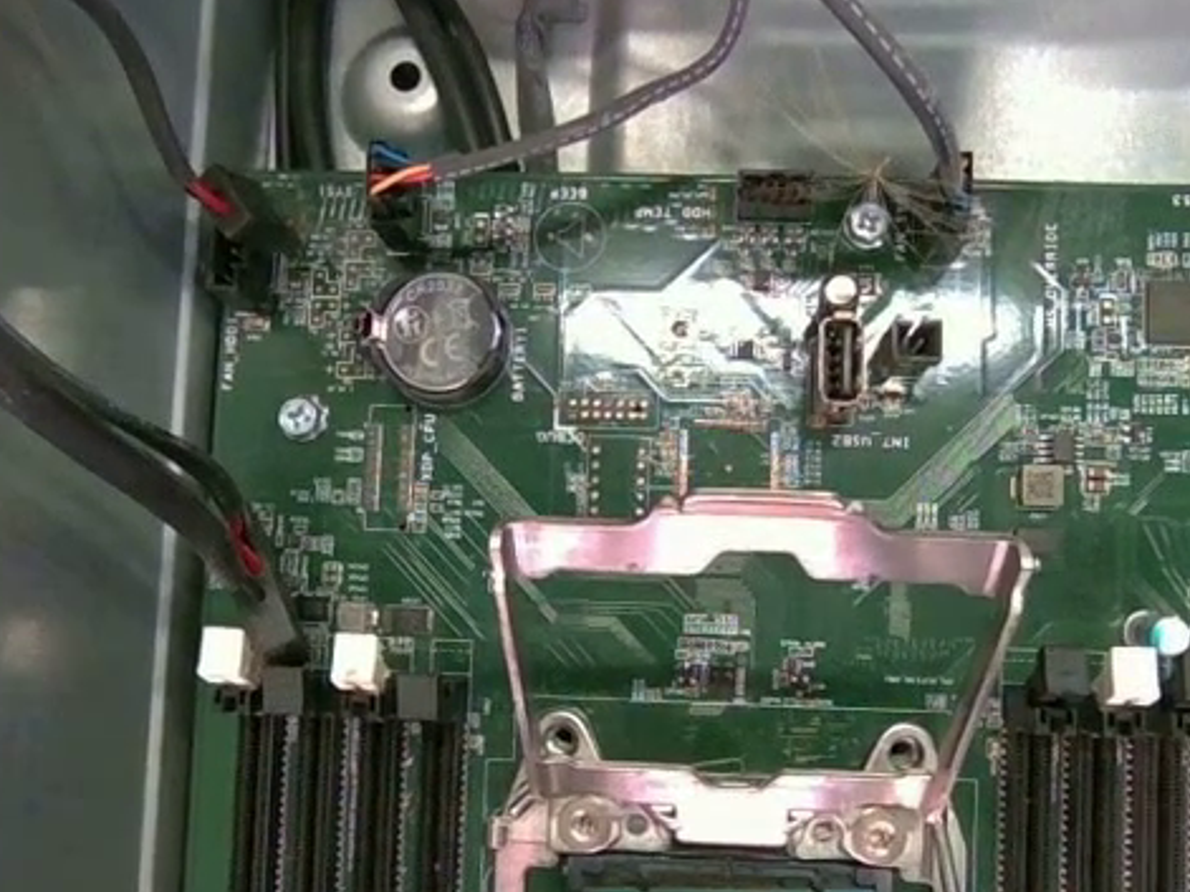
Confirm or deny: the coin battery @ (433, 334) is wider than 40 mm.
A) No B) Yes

A

